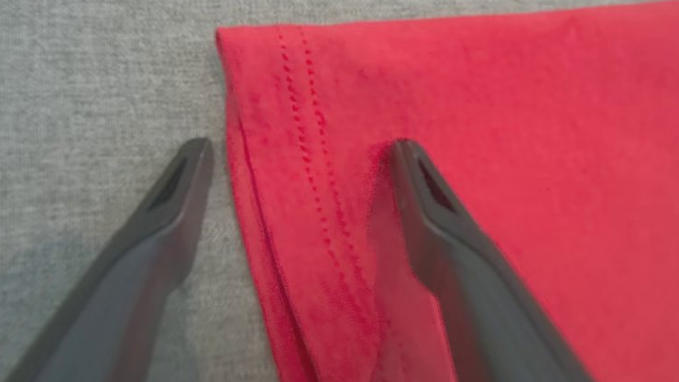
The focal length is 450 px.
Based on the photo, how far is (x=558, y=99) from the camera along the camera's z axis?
125mm

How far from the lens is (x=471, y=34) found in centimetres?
11.8

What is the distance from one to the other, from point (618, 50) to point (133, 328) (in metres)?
0.145

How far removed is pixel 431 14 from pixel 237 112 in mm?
60

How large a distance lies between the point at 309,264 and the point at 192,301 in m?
0.025

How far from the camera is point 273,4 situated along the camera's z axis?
0.337 feet

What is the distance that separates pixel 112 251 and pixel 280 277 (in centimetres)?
3.5

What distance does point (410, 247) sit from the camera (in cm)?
9.2

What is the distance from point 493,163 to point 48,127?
103 mm

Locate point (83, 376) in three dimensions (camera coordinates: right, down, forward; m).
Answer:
(-0.034, 0.025, 0.059)

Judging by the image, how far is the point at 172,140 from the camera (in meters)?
0.091

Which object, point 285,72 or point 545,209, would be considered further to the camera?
point 545,209

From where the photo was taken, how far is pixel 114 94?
0.088m

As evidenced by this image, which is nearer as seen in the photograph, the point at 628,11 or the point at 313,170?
the point at 313,170

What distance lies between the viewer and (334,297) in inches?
3.83

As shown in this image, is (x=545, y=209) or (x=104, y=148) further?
(x=545, y=209)

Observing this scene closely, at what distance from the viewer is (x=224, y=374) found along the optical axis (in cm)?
8.9

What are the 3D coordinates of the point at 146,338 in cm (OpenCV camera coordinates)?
(-3.1, 2.4, 7.2)

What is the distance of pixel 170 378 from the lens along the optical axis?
0.086 metres

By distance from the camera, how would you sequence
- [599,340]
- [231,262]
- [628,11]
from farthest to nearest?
[628,11], [599,340], [231,262]

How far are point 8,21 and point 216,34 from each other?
0.145ft

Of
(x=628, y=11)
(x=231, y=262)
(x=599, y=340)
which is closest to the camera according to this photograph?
(x=231, y=262)

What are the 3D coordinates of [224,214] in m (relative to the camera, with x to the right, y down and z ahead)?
(-0.025, 0.005, 0.094)
